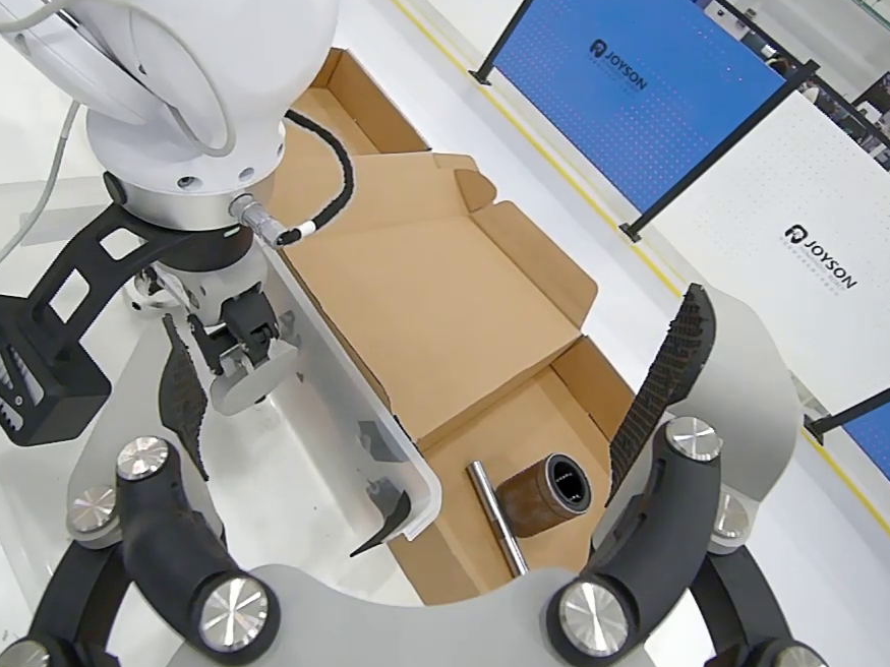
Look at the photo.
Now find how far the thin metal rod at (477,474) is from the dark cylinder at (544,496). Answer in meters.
As the crow flies, the dark cylinder at (544,496) to the thin metal rod at (477,474) is 0.066 m.
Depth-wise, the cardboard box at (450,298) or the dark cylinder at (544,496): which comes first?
Of the dark cylinder at (544,496) and the cardboard box at (450,298), the one nearer the lens is the dark cylinder.
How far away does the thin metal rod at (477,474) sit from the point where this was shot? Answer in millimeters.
The thin metal rod at (477,474) appears at a camera distance of 432 mm.
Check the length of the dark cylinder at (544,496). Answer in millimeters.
Measured end to end, the dark cylinder at (544,496) is approximately 74 mm.
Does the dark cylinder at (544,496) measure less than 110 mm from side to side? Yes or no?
yes
